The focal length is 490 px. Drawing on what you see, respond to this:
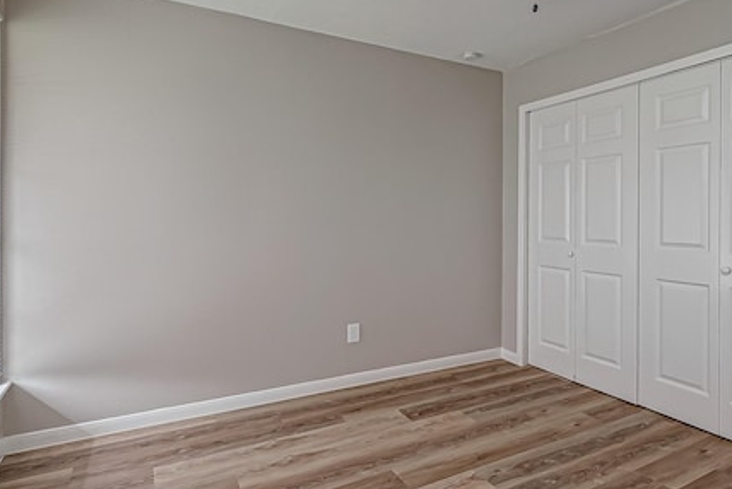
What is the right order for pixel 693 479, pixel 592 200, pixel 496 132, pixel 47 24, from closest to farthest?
pixel 693 479
pixel 47 24
pixel 592 200
pixel 496 132

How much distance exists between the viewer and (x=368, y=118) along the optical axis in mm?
3431

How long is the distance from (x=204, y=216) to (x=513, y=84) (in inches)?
100

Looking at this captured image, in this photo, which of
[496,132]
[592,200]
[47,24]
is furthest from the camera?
[496,132]

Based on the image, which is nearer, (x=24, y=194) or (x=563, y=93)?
(x=24, y=194)

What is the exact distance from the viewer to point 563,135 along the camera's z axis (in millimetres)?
3404

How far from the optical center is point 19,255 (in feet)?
8.79

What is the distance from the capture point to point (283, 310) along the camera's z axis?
3278mm

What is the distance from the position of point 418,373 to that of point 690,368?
70.5 inches

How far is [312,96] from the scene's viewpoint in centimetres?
325

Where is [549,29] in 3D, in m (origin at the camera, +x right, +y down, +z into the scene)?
(1.20, -1.40, 3.01)

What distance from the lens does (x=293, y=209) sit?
10.7 ft

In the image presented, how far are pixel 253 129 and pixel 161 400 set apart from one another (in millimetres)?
1665

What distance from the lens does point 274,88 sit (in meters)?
3.14

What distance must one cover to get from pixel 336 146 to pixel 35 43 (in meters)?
1.68

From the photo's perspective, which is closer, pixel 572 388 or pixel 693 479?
pixel 693 479

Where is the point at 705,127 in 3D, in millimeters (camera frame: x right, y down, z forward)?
(1861, -640, 2476)

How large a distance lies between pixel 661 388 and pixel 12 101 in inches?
152

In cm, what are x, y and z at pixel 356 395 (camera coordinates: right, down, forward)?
(-4, 98, 335)

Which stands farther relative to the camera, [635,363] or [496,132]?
[496,132]

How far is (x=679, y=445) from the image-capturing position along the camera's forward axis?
8.14 feet

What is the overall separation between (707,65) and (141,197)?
10.5 feet

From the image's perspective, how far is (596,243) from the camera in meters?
3.20
